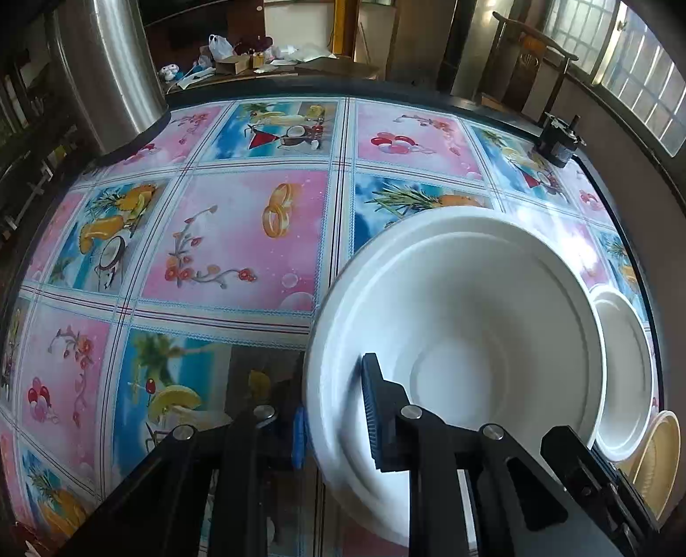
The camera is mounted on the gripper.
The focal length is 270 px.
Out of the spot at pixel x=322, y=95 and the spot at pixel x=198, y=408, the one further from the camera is the spot at pixel x=322, y=95.
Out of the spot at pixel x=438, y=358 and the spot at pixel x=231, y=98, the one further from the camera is the spot at pixel x=231, y=98.
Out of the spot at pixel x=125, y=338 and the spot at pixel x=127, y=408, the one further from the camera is the spot at pixel x=125, y=338.
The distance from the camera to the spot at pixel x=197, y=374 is 13.2 cm.
